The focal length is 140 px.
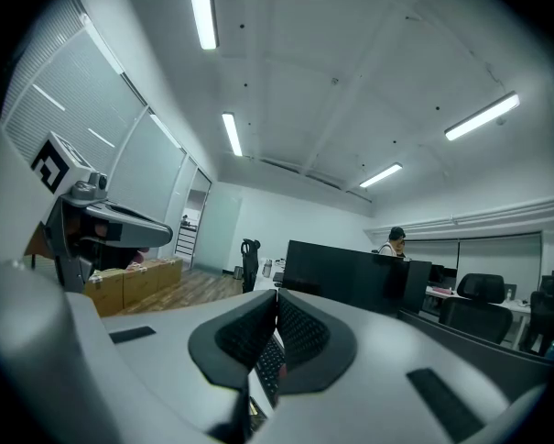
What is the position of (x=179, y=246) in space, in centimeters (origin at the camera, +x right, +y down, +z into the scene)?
(-287.8, 70.7, 356.6)

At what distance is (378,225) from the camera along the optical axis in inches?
143.35

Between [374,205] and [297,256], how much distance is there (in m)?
4.492

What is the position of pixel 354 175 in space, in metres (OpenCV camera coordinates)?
(2.166, -1.299, 3.444)

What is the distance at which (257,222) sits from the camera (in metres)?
3.636

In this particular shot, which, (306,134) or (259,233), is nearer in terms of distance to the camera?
(306,134)

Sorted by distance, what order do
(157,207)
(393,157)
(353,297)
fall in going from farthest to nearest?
(393,157) > (157,207) > (353,297)

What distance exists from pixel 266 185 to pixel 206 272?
286.3 centimetres

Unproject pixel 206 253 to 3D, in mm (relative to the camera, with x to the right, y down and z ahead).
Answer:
(-1871, 835, 3408)

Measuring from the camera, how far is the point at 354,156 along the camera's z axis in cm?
276.3

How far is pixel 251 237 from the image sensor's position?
3.552 meters

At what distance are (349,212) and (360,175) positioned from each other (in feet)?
3.769

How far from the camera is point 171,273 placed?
2006mm

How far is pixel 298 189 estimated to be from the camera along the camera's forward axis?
12.946 feet

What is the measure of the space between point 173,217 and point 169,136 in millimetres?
1404

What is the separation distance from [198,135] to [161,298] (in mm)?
3005

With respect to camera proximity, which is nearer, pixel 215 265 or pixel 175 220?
pixel 175 220

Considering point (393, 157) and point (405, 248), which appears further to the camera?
point (405, 248)

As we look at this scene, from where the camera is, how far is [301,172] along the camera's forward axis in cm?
399.7

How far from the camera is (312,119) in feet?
7.316

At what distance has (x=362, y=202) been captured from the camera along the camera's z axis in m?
4.087

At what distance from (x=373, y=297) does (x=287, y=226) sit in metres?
3.260

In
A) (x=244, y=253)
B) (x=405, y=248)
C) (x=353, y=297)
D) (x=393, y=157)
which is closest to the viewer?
(x=353, y=297)
